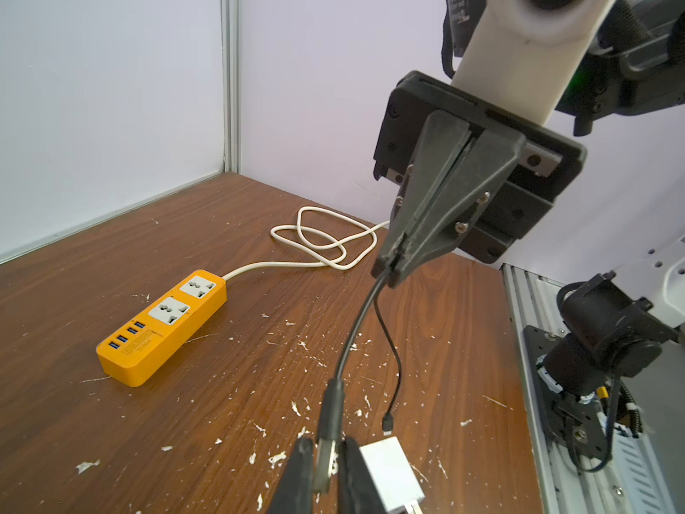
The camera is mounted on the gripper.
- measured depth of the orange power strip at 161,327 (inches): 12.0
- nearer item, the white cube charger at 393,471 vs pixel 112,247: white cube charger at 393,471
- 3D distance between pixel 473,432 and the white cube charger at 393,471 (inches): 5.2
- depth order pixel 473,432 vs pixel 156,59 - farther: pixel 156,59
- 3D dist pixel 145,93 to the orange power strip at 161,327 (inches): 16.9
